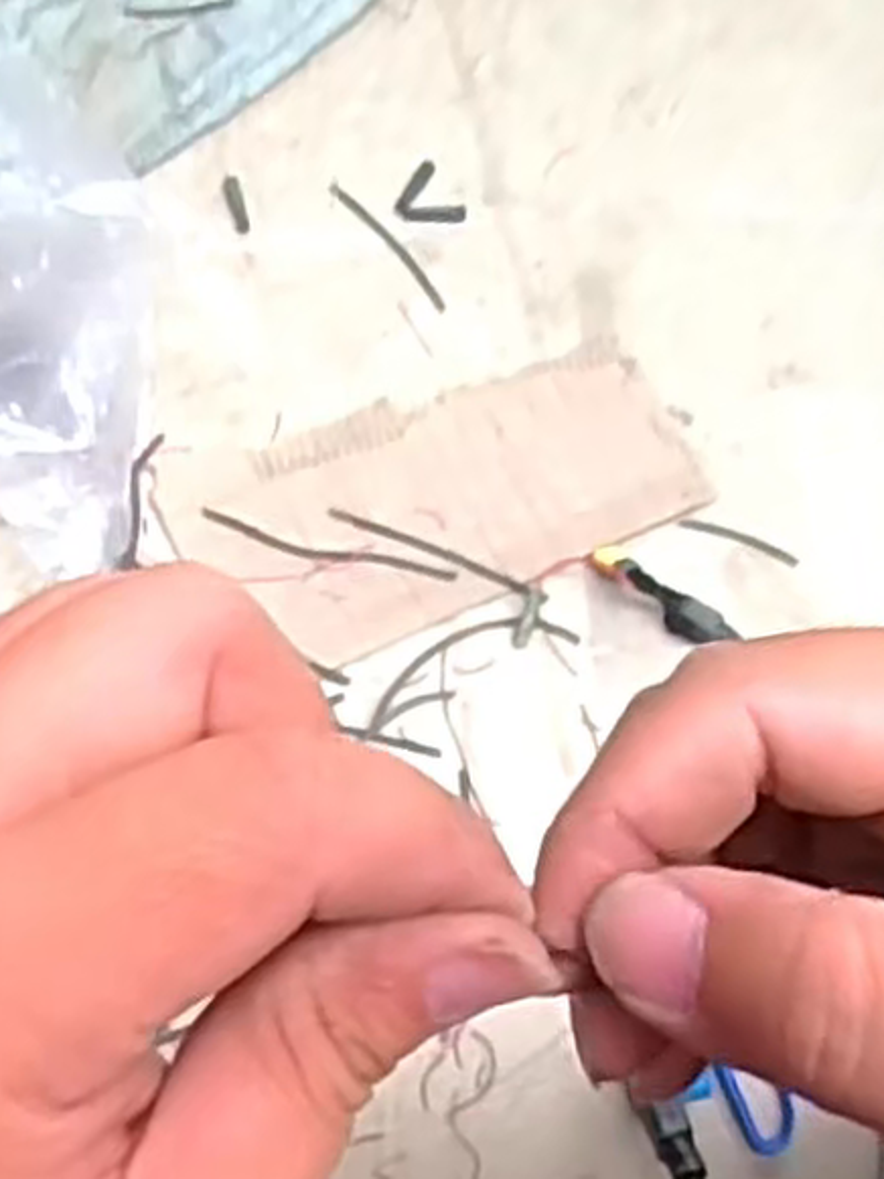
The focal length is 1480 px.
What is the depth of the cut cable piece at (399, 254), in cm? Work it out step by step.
Opposite edges: (333, 182), (447, 307)
Physical size ≈ 10.6 cm
Size in pixels = √((447 − 333)² + (307 − 182)²) = 169 px
Depth = focal length × physical size / size in pixels = 1480 × 10.6 / 169 = 92.8 cm
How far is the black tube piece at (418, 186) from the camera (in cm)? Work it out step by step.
Opposite edges: (392, 207), (466, 208)
Physical size ≈ 4.7 cm
Size in pixels = √((466 − 392)² + (208 − 207)²) = 74 px
Depth = focal length × physical size / size in pixels = 1480 × 4.7 / 74 = 94.0 cm
